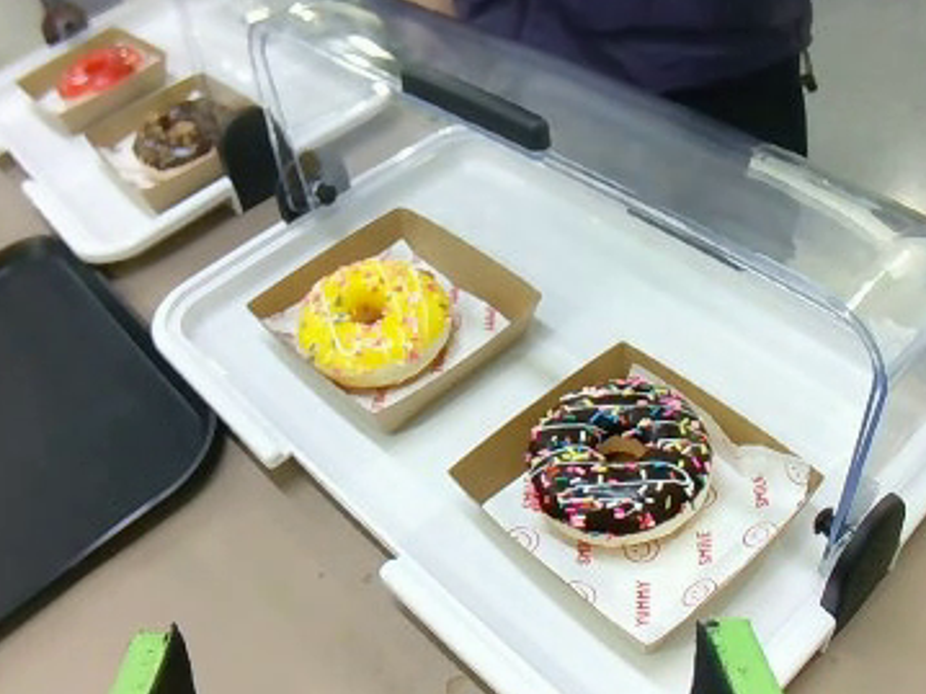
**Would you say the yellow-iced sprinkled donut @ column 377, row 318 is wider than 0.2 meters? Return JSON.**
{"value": false}

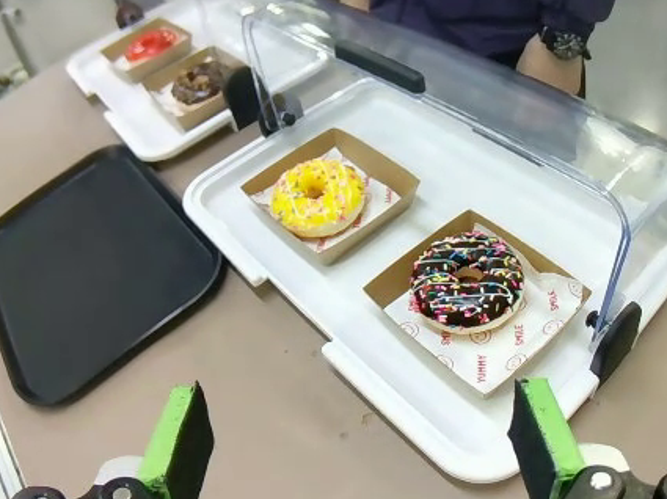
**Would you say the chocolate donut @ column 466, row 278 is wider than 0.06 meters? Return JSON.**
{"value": true}

